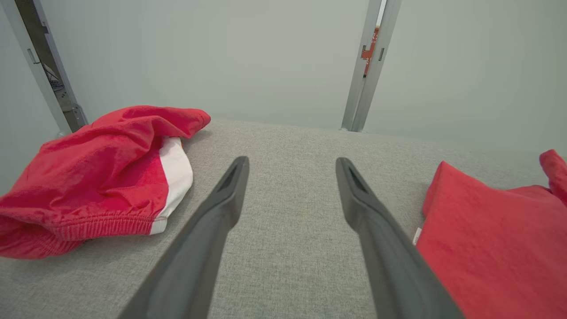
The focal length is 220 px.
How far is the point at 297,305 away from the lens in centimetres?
16.5

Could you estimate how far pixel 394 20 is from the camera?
0.563 m

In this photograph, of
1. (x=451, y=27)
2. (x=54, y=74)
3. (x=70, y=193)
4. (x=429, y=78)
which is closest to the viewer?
(x=70, y=193)

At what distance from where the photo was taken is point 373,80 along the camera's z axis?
65.0 centimetres

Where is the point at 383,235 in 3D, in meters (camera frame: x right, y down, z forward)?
(0.032, 0.026, 0.068)

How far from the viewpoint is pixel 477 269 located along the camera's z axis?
174 mm

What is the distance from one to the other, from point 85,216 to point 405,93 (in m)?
0.764

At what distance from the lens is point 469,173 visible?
0.323 metres

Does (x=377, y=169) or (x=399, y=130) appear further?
(x=399, y=130)

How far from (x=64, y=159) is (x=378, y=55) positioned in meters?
0.695

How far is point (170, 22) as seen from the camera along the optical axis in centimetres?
60.4

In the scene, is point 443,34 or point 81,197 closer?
point 81,197

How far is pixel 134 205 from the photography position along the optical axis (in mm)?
191

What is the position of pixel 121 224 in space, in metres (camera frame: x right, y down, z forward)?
(-0.134, 0.059, 0.174)

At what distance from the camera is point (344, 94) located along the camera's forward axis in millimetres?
677

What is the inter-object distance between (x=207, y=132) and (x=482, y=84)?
0.788 meters

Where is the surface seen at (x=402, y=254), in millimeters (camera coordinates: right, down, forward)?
(34, 29, 61)

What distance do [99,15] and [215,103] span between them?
41.1 centimetres

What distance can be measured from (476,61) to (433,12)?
0.197m

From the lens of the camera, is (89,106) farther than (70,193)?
Yes

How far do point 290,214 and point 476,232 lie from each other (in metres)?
0.177

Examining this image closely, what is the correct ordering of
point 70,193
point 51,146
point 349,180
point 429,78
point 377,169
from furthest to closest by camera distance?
1. point 429,78
2. point 377,169
3. point 51,146
4. point 70,193
5. point 349,180

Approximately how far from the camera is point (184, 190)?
0.752 ft
